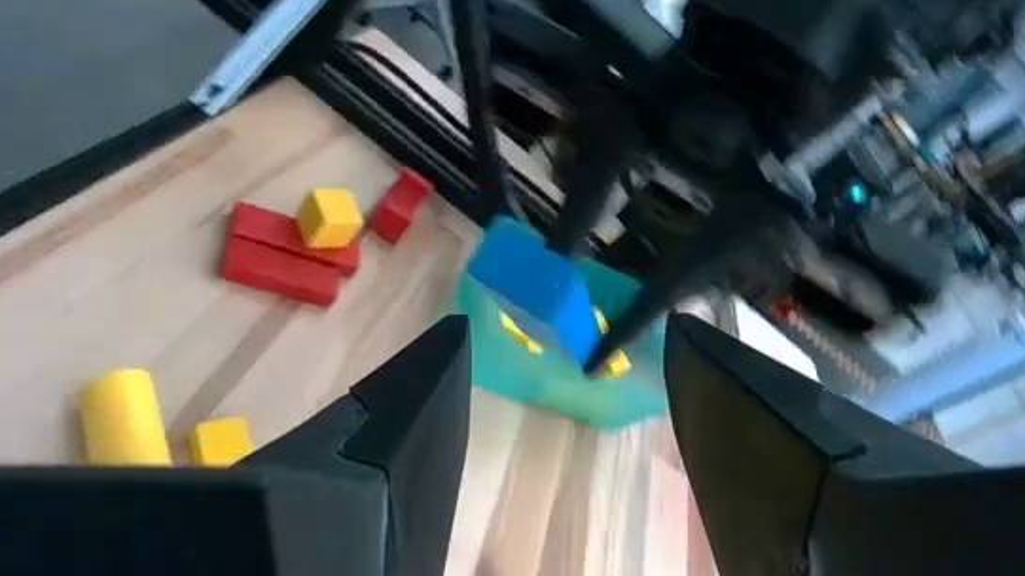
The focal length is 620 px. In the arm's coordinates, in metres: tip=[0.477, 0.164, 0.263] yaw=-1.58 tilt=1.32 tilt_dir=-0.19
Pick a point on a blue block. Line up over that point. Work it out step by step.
Blue block: pixel (533, 281)
Where the gripper would land: below the picture
Gap right in the picture ≈ 0.021 m
Gap up in the picture ≈ 0.063 m
Picture right, in the arm's axes = (cos(yaw), sin(yaw)) = (cos(-1.58), sin(-1.58)) = (-0.009, -1.000)
Picture up, in the arm's axes = (-sin(yaw), cos(yaw)) = (1.000, -0.009)
Move = gap right · picture right + gap up · picture up = 0.021 · (-0.009, -1.000) + 0.063 · (1.000, -0.009) = (0.063, -0.022) m
New position = tip + move = (0.477, 0.164) + (0.063, -0.022) = (0.540, 0.142) m
Distance to move = √(0.063² + (-0.022)²) = 0.067 m
Lined up to begin with (within 0.02 m)? 0.067 ≥ 0.02, so no
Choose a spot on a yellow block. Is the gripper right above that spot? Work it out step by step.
Yellow block: pixel (328, 215)
Where the gripper would land: below the picture
Gap right in the picture ≈ -0.017 m
Gap up in the picture ≈ 0.246 m
Picture right, in the arm's axes = (cos(yaw), sin(yaw)) = (cos(-1.58), sin(-1.58)) = (-0.009, -1.000)
Picture up, in the arm's axes = (-sin(yaw), cos(yaw)) = (1.000, -0.009)
Move = gap right · picture right + gap up · picture up = -0.017 · (-0.009, -1.000) + 0.246 · (1.000, -0.009) = (0.246, 0.015) m
New position = tip + move = (0.477, 0.164) + (0.246, 0.015) = (0.723, 0.179) m
Distance to move = √(0.246² + 0.015²) = 0.246 m
Lined up (within 0.02 m)? 0.246 ≥ 0.02, so no
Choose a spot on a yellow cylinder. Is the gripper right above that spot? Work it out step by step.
Yellow cylinder: pixel (122, 412)
Where the gripper would land: below the picture
Gap right in the picture ≈ -0.065 m
Gap up in the picture ≈ 0.092 m
Picture right, in the arm's axes = (cos(yaw), sin(yaw)) = (cos(-1.58), sin(-1.58)) = (-0.009, -1.000)
Picture up, in the arm's axes = (-sin(yaw), cos(yaw)) = (1.000, -0.009)
Move = gap right · picture right + gap up · picture up = -0.065 · (-0.009, -1.000) + 0.092 · (1.000, -0.009) = (0.093, 0.064) m
New position = tip + move = (0.477, 0.164) + (0.093, 0.064) = (0.570, 0.228) m
Distance to move = √(0.093² + 0.064²) = 0.113 m
Lined up (within 0.02 m)? 0.113 ≥ 0.02, so no
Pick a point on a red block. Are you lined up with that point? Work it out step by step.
Red block: pixel (260, 224)
Where the gripper would land: below the picture
Gap right in the picture ≈ -0.050 m
Gap up in the picture ≈ 0.246 m
Picture right, in the arm's axes = (cos(yaw), sin(yaw)) = (cos(-1.58), sin(-1.58)) = (-0.009, -1.000)
Picture up, in the arm's axes = (-sin(yaw), cos(yaw)) = (1.000, -0.009)
Move = gap right · picture right + gap up · picture up = -0.050 · (-0.009, -1.000) + 0.246 · (1.000, -0.009) = (0.246, 0.048) m
New position = tip + move = (0.477, 0.164) + (0.246, 0.048) = (0.723, 0.212) m
Distance to move = √(0.246² + 0.048²) = 0.251 m
Lined up (within 0.02 m)? 0.251 ≥ 0.02, so no
